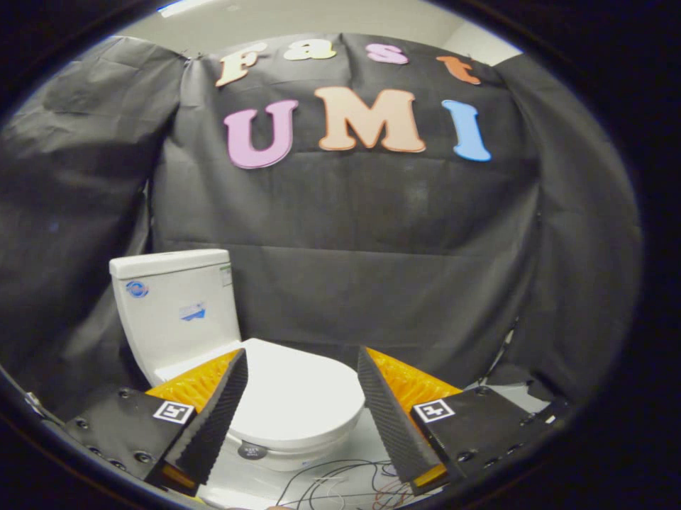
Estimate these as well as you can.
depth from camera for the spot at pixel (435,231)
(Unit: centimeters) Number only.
69.4

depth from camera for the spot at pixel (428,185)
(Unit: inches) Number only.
26.2

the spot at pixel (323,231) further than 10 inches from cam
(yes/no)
yes

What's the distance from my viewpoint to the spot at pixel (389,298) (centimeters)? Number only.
73.0

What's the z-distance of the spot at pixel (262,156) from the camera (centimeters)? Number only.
70.6

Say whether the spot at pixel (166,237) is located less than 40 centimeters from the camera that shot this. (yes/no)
no

